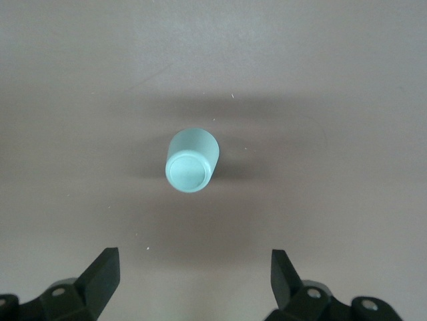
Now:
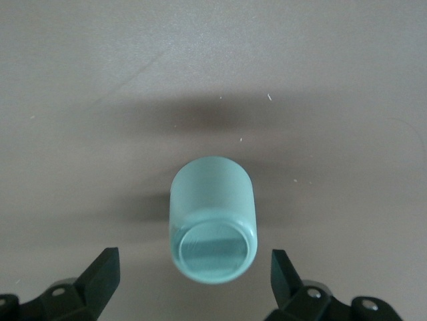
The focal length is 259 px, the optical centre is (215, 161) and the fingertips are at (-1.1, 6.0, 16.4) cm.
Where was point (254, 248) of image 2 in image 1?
[209, 175]
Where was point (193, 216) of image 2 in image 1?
[178, 153]
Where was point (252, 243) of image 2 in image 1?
[208, 172]
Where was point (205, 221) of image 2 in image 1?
[184, 156]
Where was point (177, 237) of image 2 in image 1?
[169, 164]
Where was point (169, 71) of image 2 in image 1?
[175, 74]
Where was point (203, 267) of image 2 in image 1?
[181, 182]
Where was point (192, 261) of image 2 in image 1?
[176, 177]
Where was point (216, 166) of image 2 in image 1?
[197, 133]
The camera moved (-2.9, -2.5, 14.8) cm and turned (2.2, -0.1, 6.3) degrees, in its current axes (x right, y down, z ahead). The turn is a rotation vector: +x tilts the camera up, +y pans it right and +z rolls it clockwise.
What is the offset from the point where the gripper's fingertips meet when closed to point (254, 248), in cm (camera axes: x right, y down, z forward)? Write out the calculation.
In image 1: (209, 175)
Lens distortion: small
Without the rotation = (209, 175) rotated by (-2.2, 0.1, -6.3) degrees = (212, 186)
Parallax in y = 186 − 248 = -62 px
Pixels from centre = 186 − 161 = 25 px
Depth = (focal length × move down − pixels from centre × move ahead) ÷ parallax = (259 × (-2.5) − 25 × 14.8) ÷ (-62) = (-647.5 − 370) ÷ (-62) = -1017.5 ÷ (-62) = 16.4 cm
Right of the camera = (x − centre x) × depth ÷ focal length = (254 − 215) × 16.4 ÷ 259 = 2.5 cm
Down from the camera = (y − centre y) × depth ÷ focal length = (248 − 161) × 16.4 ÷ 259 = 5.5 cm
From the fingertips = (right, down, depth) − fingertips = (2.5, 5.5, 16.4) − (-1.1, 6.0, 16.4) = (3.6, -0.5, 0.0) cm
Would the fingertips close on that exact spot? maybe
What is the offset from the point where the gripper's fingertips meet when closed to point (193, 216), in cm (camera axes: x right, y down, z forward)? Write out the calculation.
In image 1: (178, 153)
Lens distortion: small
Without the rotation = (178, 153) rotated by (-2.2, 0.1, -6.3) degrees = (178, 167)
Parallax in y = 167 − 216 = -49 px
Pixels from centre = 167 − 161 = 6 px
Depth = (focal length × move down − pixels from centre × move ahead) ÷ parallax = (259 × (-2.5) − 6 × 14.8) ÷ (-49) = (-647.5 − 88.8) ÷ (-49) = -736.3 ÷ (-49) = 15.0 cm
Right of the camera = (x − centre x) × depth ÷ focal length = (193 − 215) × 15.0 ÷ 259 = -1.3 cm
Down from the camera = (y − centre y) × depth ÷ focal length = (216 − 161) × 15.0 ÷ 259 = 3.2 cm
From the fingertips = (right, down, depth) − fingertips = (-1.3, 3.2, 15.0) − (-1.1, 6.0, 16.4) = (-0.2, -2.8, -1.4) cm
Would the fingertips close on that exact spot? no
